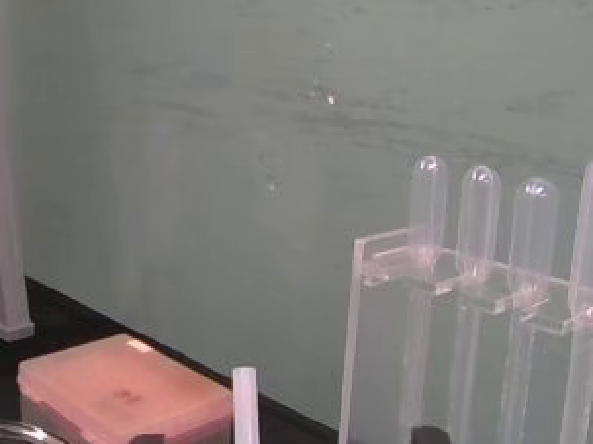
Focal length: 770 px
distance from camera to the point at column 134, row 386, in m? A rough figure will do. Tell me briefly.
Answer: It's roughly 0.46 meters from the lens.
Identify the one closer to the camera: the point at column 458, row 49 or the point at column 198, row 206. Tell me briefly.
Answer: The point at column 458, row 49 is nearer.
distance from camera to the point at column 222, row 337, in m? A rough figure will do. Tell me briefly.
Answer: It's about 1.03 meters away.
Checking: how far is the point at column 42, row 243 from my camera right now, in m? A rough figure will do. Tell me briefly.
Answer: About 1.33 meters.
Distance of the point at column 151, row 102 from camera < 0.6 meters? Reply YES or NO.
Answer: NO.
